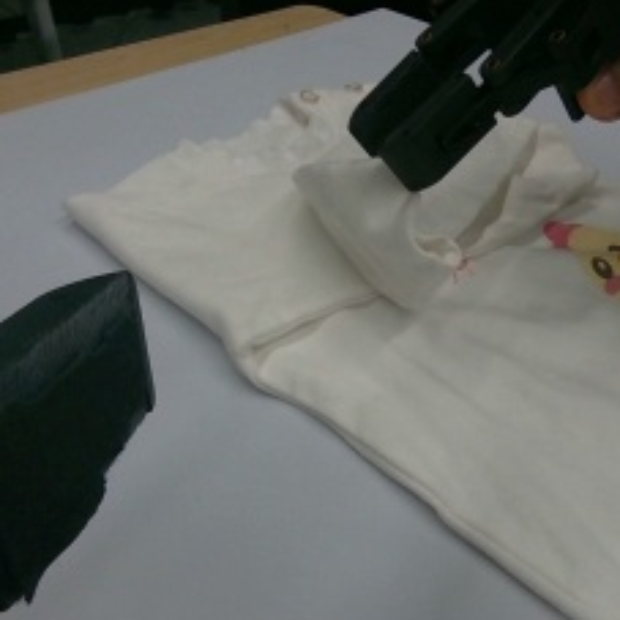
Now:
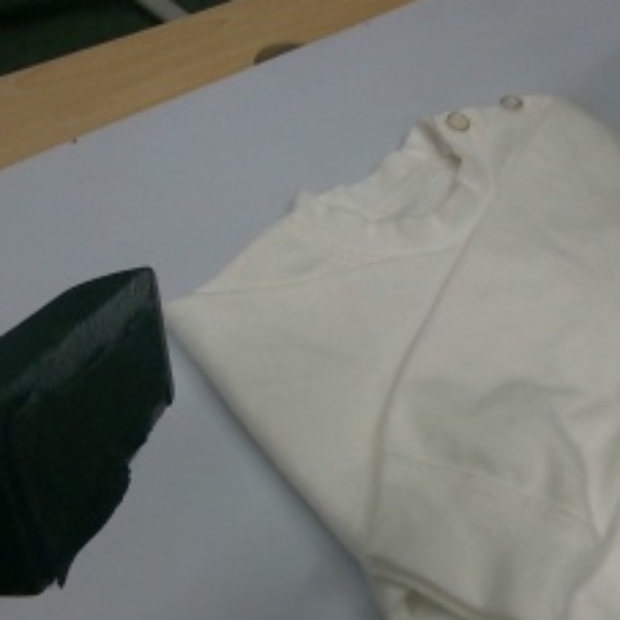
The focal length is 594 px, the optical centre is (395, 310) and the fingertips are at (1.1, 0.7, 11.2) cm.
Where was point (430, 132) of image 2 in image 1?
[288, 105]
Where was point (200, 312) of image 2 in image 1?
[100, 208]
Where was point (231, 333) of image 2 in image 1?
[123, 217]
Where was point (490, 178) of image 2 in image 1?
[334, 130]
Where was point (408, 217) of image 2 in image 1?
[267, 152]
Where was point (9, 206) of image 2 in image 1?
out of view
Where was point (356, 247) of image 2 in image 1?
[226, 169]
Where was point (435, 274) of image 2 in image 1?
[288, 183]
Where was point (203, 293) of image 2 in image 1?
[102, 196]
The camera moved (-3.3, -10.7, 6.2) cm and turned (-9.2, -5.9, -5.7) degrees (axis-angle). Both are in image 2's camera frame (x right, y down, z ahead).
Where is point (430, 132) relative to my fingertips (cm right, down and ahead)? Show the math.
Match in image 1: (288, 105)
Lens distortion: small
Without the rotation = (288, 105) rotated by (9.2, 5.9, 5.7) degrees = (372, -13)
Shift in y = -13 - 132 = -145 px
Pixels from centre = -13 - 310 = -323 px
Depth = (focal length * move down - pixels from centre * move ahead) / shift = (594 * (-10.7) - (-323) * 6.2) / (-145) = (-6355.8 - (-2002.6)) / (-145) = -4353.2 / (-145) = 30.0 cm
Right of the camera = (x - centre x) * depth / focal length = (430 - 395) * 30.0 / 594 = 1.8 cm
Down from the camera = (y - centre y) * depth / focal length = (132 - 310) * 30.0 / 594 = -9.0 cm
Offset = (right, down, depth) - fingertips = (1.8, -9.0, 30.0) - (1.1, 0.7, 11.2) = (0.7, -9.7, 18.8) cm
Between the fingers? no
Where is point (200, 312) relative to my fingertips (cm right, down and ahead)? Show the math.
Match in image 1: (100, 208)
Lens distortion: small
Without the rotation = (100, 208) rotated by (9.2, 5.9, 5.7) degrees = (178, 87)
Shift in y = 87 - 312 = -225 px
Pixels from centre = 87 - 310 = -223 px
Depth = (focal length * move down - pixels from centre * move ahead) / shift = (594 * (-10.7) - (-223) * 6.2) / (-225) = (-6355.8 - (-1382.6)) / (-225) = -4973.2 / (-225) = 22.1 cm
Right of the camera = (x - centre x) * depth / focal length = (200 - 395) * 22.1 / 594 = -7.3 cm
Down from the camera = (y - centre y) * depth / focal length = (312 - 310) * 22.1 / 594 = 0.1 cm
Offset = (right, down, depth) - fingertips = (-7.3, 0.1, 22.1) - (1.1, 0.7, 11.2) = (-8.4, -0.6, 10.9) cm
Between the fingers? no
